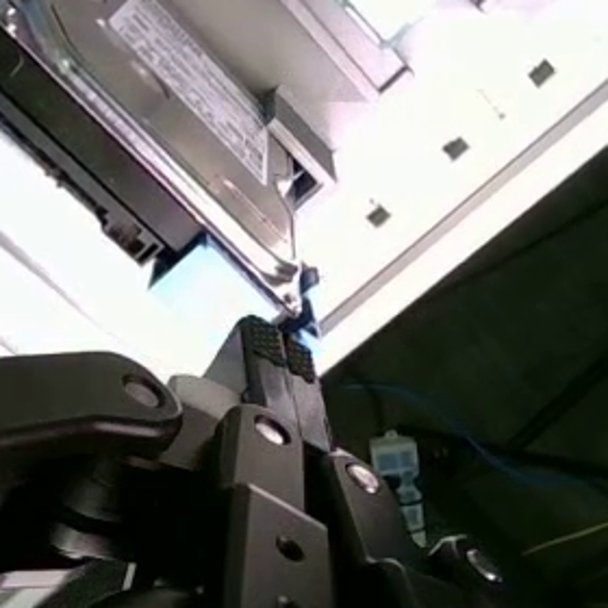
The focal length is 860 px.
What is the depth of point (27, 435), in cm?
9.6
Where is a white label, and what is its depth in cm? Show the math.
Position in the image: (196, 79)
Opposite edges: (124, 4), (267, 147)
Size in pixels = √((267 - 124)² + (147 - 4)²) = 202 px
True size ≈ 6.1 cm
Distance from the camera = focal length · true size / size in pixels = 860 · 6.1 / 202 = 26.0 cm
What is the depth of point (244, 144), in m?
0.26
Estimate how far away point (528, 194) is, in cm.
34.7
